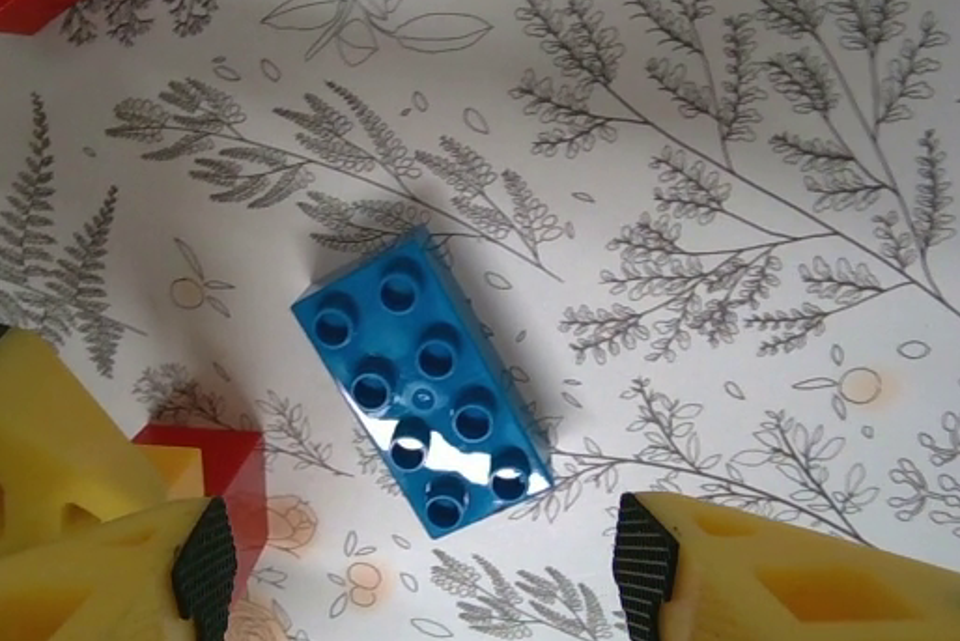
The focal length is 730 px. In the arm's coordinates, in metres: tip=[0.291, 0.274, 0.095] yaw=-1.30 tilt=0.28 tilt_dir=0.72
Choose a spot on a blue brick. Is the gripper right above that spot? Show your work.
Blue brick: pixel (421, 384)
Where the gripper would land: (456, 366)
Gap right in the image ≈ -0.007 m
Gap up in the image ≈ -0.004 m
Image right, in the arm's axes = (cos(yaw), sin(yaw)) = (cos(-1.30), sin(-1.30)) = (0.267, -0.964)
Image up, in the arm's axes = (-sin(yaw), cos(yaw)) = (0.964, 0.267)
Move = gap right × image right + gap up × image up = -0.007 × (0.267, -0.964) + (-0.004) × (0.964, 0.267) = (-0.006, 0.006) m
Goal = tip + move = (0.291, 0.274) + (-0.006, 0.006) = (0.285, 0.280) m
Distance to move = √((-0.006)² + 0.006²) = 0.008 m
Lined up (within 0.02 m)? 0.008 < 0.02, so yes
